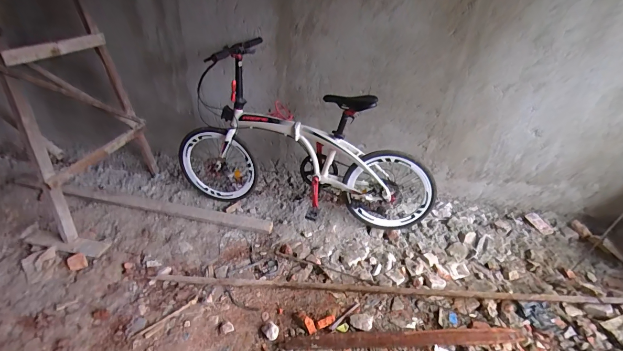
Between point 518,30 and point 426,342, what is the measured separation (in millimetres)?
1504

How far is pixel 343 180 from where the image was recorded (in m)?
1.83

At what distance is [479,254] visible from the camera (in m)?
1.78

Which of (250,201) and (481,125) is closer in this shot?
(481,125)

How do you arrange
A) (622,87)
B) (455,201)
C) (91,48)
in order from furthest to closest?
(455,201) > (91,48) > (622,87)

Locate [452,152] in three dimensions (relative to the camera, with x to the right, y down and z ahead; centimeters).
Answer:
(85.5, -13.9, 196.0)

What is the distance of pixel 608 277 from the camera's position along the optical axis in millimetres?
1640

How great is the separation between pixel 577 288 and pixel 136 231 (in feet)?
7.86

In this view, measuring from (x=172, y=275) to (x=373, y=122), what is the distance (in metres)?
1.41

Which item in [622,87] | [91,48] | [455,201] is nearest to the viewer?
[622,87]

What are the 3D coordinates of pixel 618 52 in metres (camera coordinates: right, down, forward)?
(1.430, -0.571, 1.506)

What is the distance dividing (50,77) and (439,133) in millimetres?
2358

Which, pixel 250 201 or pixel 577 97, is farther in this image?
pixel 250 201

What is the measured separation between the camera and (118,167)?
8.116ft

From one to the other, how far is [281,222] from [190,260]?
21.87 inches

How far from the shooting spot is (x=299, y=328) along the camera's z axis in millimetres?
1435

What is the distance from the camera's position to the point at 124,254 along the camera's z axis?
1.81 meters

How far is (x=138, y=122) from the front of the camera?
2.12m

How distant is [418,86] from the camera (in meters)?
1.80

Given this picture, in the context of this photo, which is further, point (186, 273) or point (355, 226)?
point (355, 226)

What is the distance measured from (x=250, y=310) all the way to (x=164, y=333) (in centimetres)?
38.2

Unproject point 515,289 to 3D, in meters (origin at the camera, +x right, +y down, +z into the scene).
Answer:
(1.016, 0.566, 1.612)

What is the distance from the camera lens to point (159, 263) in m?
1.75
